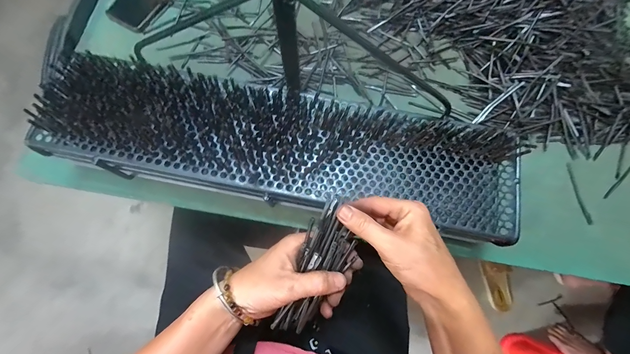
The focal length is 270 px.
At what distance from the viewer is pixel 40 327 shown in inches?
36.40

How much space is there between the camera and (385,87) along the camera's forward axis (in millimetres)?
459

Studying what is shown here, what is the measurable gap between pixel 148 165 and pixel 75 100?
108 mm

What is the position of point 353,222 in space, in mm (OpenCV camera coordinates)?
(35, 42, 248)

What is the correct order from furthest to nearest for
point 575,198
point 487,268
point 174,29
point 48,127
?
point 487,268, point 174,29, point 575,198, point 48,127

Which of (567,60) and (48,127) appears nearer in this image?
(48,127)

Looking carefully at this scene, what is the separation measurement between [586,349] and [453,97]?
0.879 m

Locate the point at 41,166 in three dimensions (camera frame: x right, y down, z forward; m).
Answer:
(-0.418, -0.015, 0.411)

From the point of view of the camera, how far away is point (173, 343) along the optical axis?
0.259m

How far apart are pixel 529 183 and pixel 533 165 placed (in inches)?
1.20

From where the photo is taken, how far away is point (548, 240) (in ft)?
1.340

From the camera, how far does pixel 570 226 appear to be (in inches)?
16.22

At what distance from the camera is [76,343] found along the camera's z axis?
36.05 inches

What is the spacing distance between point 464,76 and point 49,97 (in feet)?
1.975

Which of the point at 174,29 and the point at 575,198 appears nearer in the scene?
the point at 575,198

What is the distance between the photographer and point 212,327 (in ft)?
0.858

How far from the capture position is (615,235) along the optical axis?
406 millimetres

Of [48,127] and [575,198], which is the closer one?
[48,127]

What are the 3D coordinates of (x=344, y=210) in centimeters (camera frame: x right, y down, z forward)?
(2.8, 3.2, 25.5)

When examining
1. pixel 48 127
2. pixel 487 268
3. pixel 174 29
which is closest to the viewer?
pixel 48 127

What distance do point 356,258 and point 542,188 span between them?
36.7 centimetres

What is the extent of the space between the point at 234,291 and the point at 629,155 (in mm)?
635

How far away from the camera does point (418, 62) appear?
47.2 centimetres
